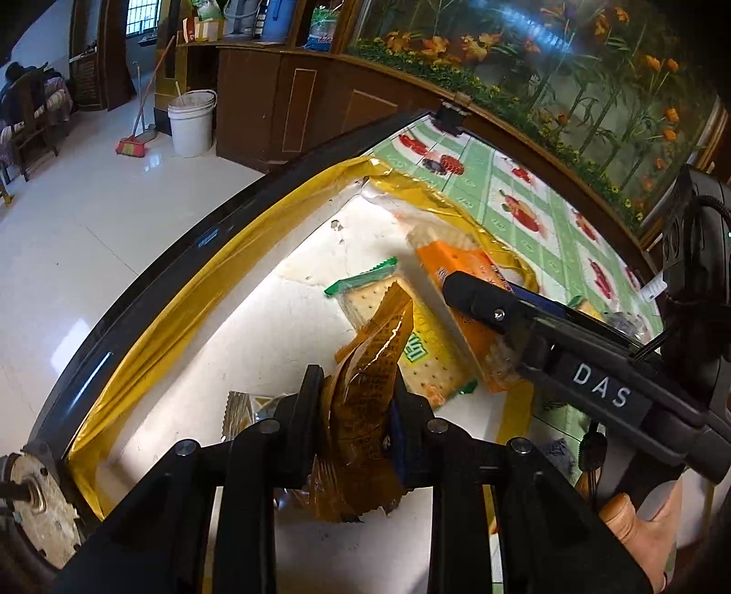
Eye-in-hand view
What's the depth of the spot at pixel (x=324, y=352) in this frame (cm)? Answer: Approximately 16.5 centimetres.
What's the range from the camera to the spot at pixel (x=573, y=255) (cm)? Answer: Its depth is about 35.1 centimetres.
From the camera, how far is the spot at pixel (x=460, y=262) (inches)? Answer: It's 5.6 inches away.
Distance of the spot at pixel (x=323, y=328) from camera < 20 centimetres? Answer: Yes
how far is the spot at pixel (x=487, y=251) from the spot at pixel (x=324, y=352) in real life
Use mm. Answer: About 168 millimetres.
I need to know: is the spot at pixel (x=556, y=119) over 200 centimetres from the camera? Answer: No
